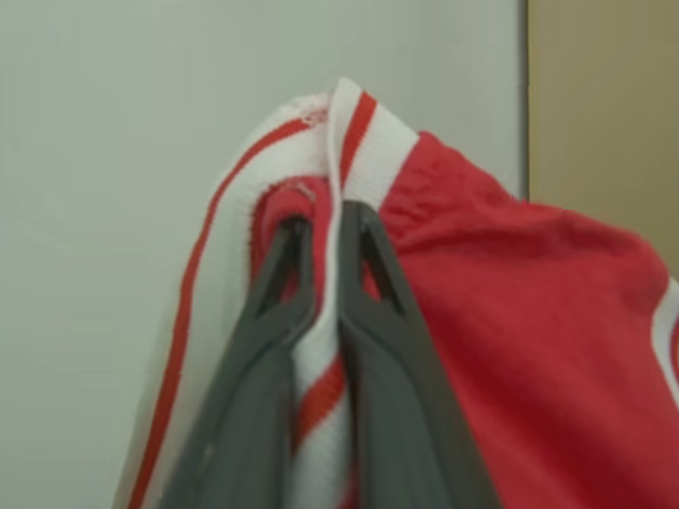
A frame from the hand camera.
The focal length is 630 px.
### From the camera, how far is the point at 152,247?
In camera coordinates, the point at 152,247 has a depth of 52.1 cm.

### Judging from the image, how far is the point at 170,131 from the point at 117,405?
Taking depth into account, the point at 170,131 and the point at 117,405 are 23.6 cm apart.

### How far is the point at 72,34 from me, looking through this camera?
The depth of the point at 72,34 is 40.6 cm.

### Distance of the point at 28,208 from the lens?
The scene depth at the point at 28,208 is 44.0 cm.

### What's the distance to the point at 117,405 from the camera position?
The depth of the point at 117,405 is 54.3 cm.

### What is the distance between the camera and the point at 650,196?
The scene depth at the point at 650,196 is 94.6 cm.

